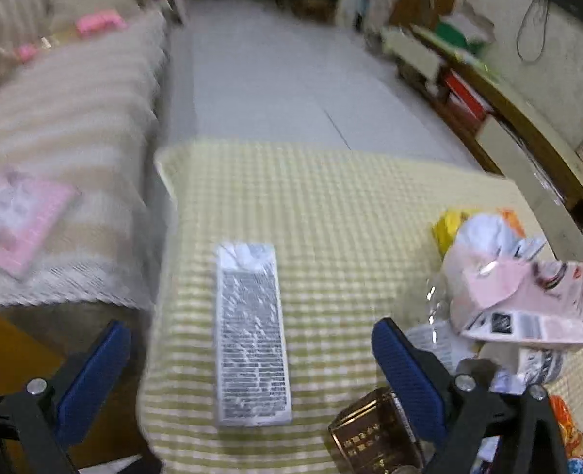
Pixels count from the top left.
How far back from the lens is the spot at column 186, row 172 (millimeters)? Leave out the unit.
282

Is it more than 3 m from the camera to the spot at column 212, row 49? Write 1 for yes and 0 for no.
0

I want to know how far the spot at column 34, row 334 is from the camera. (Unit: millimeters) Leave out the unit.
208

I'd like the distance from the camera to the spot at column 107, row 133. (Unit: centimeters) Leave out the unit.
39

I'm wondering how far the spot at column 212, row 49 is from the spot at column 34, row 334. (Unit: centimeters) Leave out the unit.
195

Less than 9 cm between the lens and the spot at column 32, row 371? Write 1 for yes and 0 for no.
0

